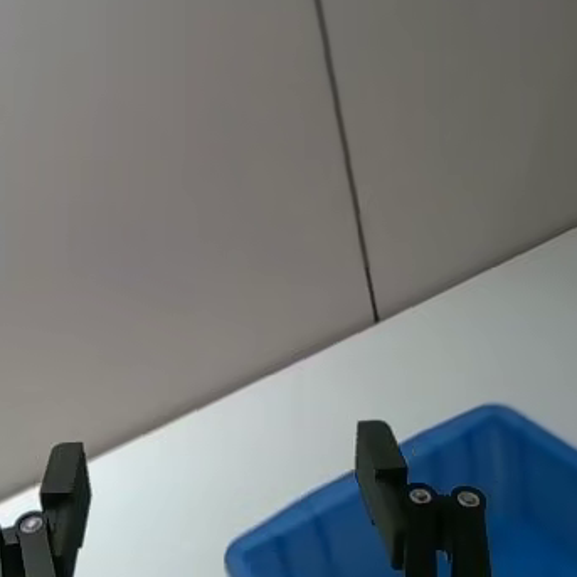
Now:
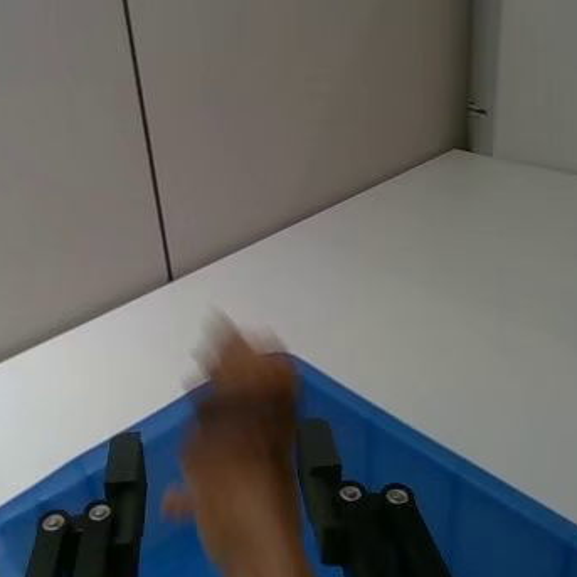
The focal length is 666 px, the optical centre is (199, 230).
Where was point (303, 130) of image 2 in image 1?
[513, 164]
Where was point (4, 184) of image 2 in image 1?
[222, 236]
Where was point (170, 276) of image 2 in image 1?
[376, 316]
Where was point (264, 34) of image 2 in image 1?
[467, 73]
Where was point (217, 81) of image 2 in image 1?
[420, 124]
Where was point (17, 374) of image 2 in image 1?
[238, 410]
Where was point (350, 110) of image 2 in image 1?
[566, 139]
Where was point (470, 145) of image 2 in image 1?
out of view
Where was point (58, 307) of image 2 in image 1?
[272, 347]
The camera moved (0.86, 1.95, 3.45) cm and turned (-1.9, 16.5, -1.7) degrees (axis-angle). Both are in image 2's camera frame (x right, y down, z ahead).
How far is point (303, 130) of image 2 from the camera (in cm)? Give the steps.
Match in image 1: (513, 164)
Lens distortion: small
Without the rotation = (513, 164) rotated by (1.9, -16.5, 1.7) degrees = (304, 154)
Parallax in y = 154 − 130 = 24 px
Pixels from centre = 154 − 230 = -76 px
Depth = (focal length × move down − pixels from centre × move ahead) / parallax = (666 × 1.95 − (-76) × 3.45) / 24 = (1298.7 − (-262.2)) / 24 = 1560.9 / 24 = 65.0 cm
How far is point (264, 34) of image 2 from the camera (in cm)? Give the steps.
Match in image 1: (467, 73)
Lens distortion: small
Without the rotation = (467, 73) rotated by (1.9, -16.5, 1.7) degrees = (268, 66)
Parallax in y = 66 − 34 = 32 px
Pixels from centre = 66 − 230 = -164 px
Depth = (focal length × move down − pixels from centre × move ahead) / parallax = (666 × 1.95 − (-164) × 3.45) / 32 = (1298.7 − (-565.8)) / 32 = 1864.5 / 32 = 58.3 cm
